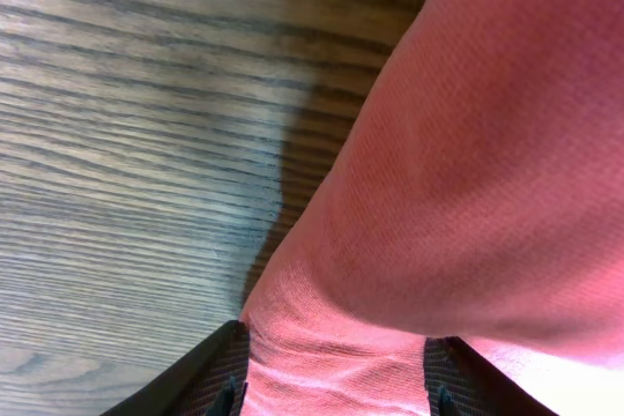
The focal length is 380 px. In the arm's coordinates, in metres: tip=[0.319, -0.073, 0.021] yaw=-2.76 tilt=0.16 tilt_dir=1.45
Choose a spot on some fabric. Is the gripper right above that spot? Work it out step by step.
Fabric: pixel (502, 229)
Going straight down, the gripper lands at: (338, 317)
Offset right in the picture ~ 0.034 m
Offset up in the picture ~ 0.034 m
Picture right, in the arm's axes = (cos(yaw), sin(yaw)) = (cos(-2.76), sin(-2.76)) = (-0.928, -0.372)
Picture up, in the arm's axes = (-sin(yaw), cos(yaw)) = (0.372, -0.928)
Move = offset right * picture right + offset up * picture up = 0.034 * (-0.928, -0.372) + 0.034 * (0.372, -0.928) = (-0.019, -0.044) m
New position = tip + move = (0.319, -0.073) + (-0.019, -0.044) = (0.300, -0.117) m
Length of the move = sqrt((-0.019)**2 + (-0.044)**2) = 0.048 m
Lined up (within 0.02 m)? 0.048 >= 0.02, so no
